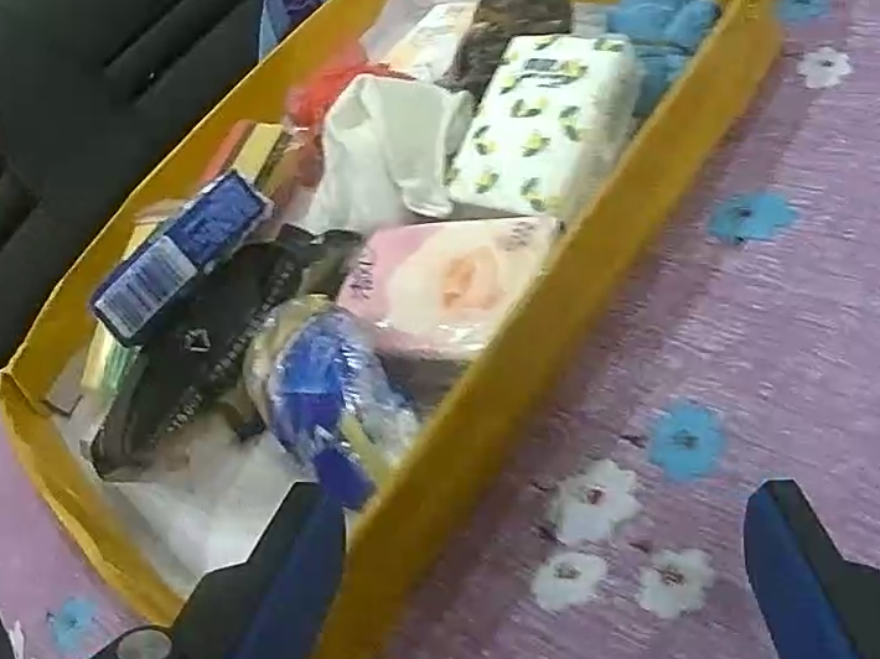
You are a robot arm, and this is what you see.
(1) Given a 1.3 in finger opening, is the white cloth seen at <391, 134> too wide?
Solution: yes
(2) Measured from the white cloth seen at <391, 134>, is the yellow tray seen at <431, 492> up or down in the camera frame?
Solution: down
